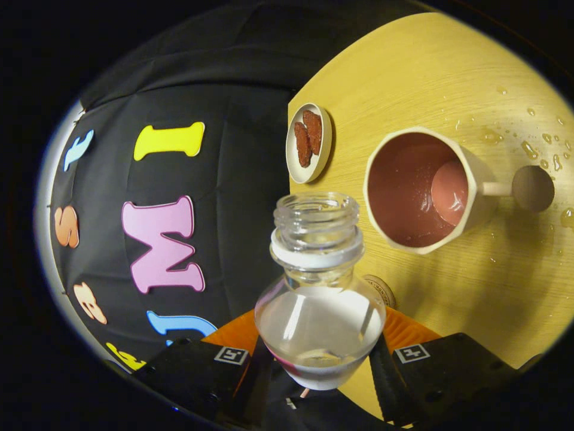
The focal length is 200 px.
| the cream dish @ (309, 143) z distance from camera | 0.42 m |
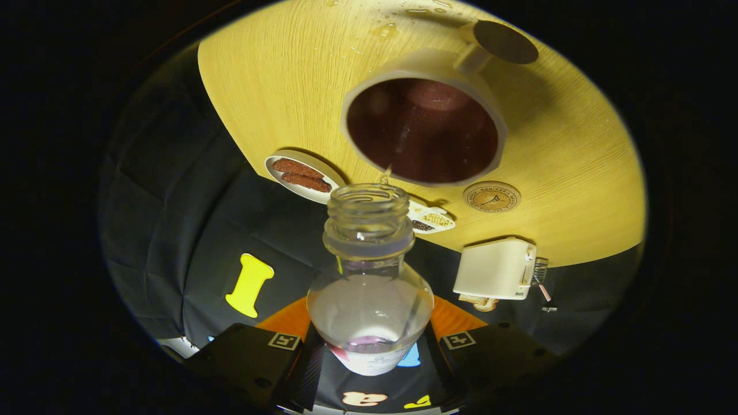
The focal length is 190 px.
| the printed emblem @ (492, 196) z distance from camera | 0.26 m |
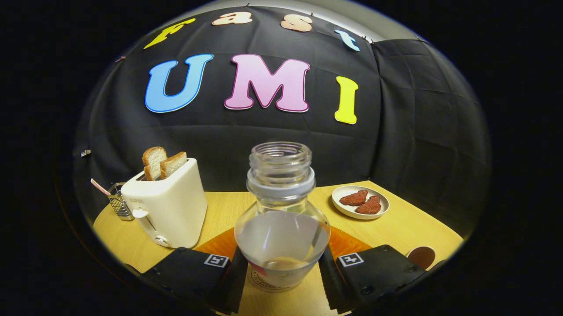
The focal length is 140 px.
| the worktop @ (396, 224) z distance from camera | 0.29 m |
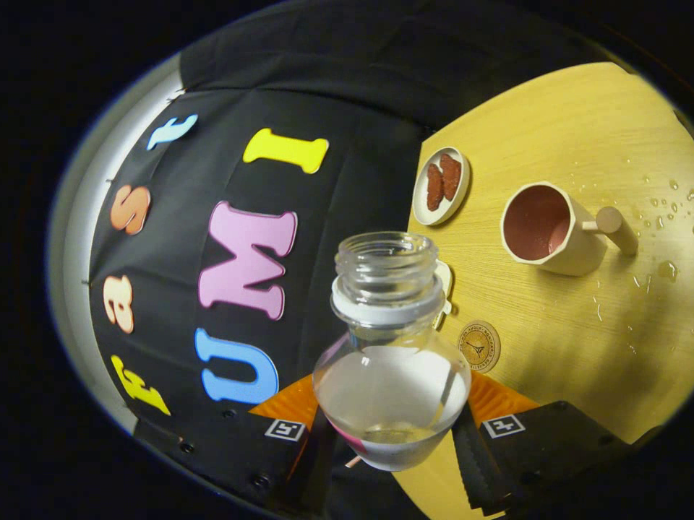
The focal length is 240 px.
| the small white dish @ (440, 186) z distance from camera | 0.51 m |
